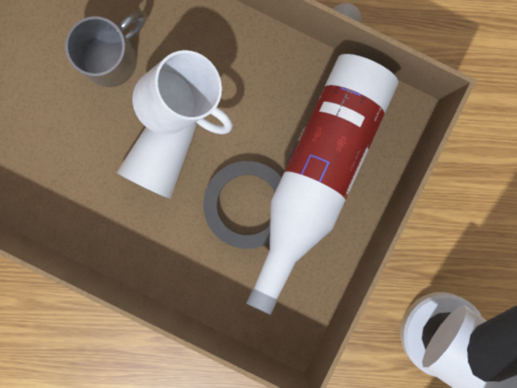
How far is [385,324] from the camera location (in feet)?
3.689

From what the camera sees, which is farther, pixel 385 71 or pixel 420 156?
pixel 420 156

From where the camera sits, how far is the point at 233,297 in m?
1.122

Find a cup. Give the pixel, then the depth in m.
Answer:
(157, 159), 1.054 m

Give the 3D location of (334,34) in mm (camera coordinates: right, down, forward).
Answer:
(90, -190, 1046)

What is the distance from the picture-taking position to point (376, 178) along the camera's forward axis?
1123mm

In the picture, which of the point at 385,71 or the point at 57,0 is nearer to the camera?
the point at 385,71

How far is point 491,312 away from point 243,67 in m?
0.446

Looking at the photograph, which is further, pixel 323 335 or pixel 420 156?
pixel 323 335

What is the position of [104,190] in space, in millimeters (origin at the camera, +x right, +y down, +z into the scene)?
(-197, -5, 1123)

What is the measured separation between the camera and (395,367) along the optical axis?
1.124 metres

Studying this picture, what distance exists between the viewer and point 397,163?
112.3 cm

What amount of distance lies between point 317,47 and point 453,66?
6.97 inches

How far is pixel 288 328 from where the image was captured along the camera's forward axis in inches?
44.15

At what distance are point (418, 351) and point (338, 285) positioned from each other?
0.420 ft

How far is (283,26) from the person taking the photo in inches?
44.25

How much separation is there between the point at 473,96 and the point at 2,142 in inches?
23.86

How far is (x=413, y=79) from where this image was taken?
3.542ft

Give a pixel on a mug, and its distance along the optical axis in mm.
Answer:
[182, 94], 1061 mm
